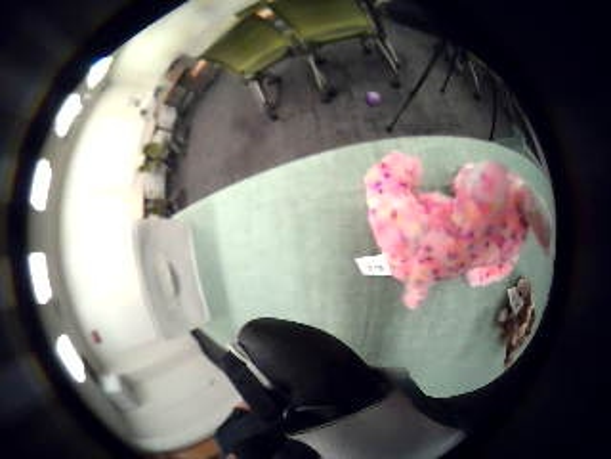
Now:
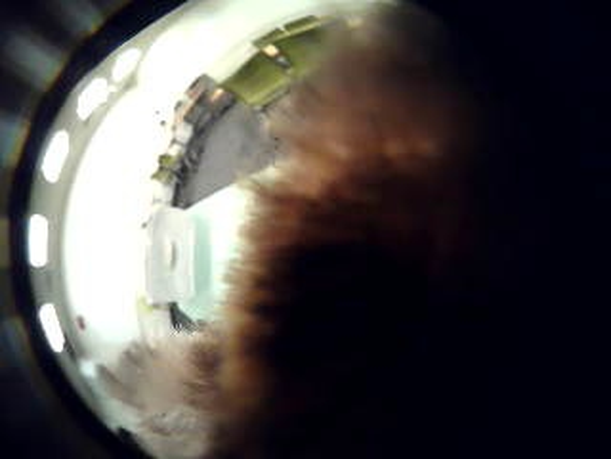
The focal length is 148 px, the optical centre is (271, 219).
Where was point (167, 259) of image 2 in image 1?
[168, 288]
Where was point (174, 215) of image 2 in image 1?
[165, 229]
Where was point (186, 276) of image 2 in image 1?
[195, 300]
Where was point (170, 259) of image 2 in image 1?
[172, 286]
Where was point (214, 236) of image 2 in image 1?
[222, 256]
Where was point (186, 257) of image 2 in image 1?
[190, 279]
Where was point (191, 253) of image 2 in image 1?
[196, 273]
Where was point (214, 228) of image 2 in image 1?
[220, 246]
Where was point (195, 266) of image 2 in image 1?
[203, 287]
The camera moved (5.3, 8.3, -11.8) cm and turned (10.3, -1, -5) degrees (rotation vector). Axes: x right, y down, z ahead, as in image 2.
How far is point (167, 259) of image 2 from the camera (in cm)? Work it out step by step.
In image 1: (168, 288)
Lens distortion: too large to triangulate
Depth: about 40.1 cm
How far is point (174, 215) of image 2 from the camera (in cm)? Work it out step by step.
In image 1: (165, 229)
Lens distortion: too large to triangulate
Depth: about 44.9 cm
